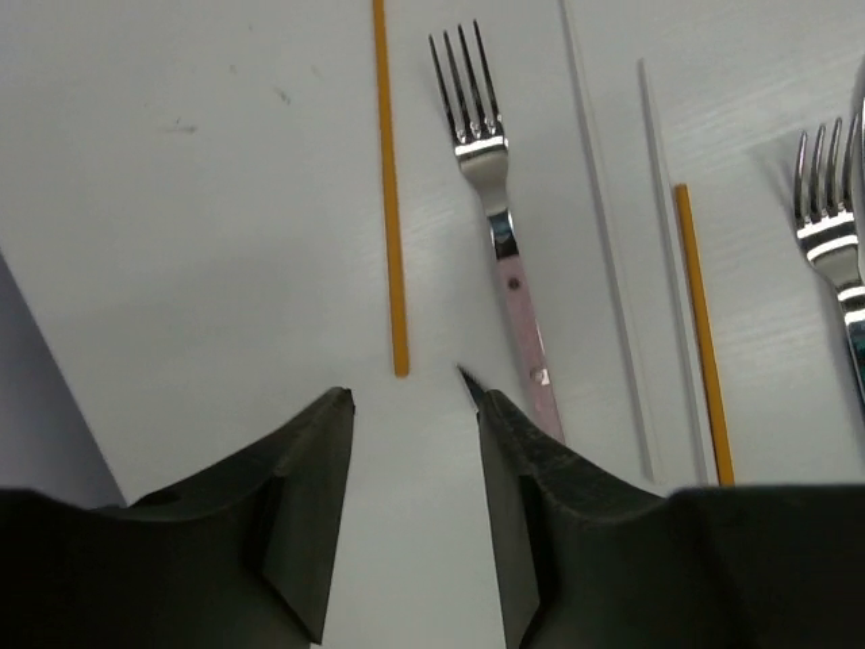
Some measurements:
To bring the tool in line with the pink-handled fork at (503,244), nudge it right.
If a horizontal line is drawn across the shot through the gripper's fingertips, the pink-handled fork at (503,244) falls above it.
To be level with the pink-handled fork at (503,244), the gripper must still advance 107 mm.
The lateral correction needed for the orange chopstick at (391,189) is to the left.
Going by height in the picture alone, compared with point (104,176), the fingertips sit lower.
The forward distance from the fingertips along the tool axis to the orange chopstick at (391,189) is 130 mm.
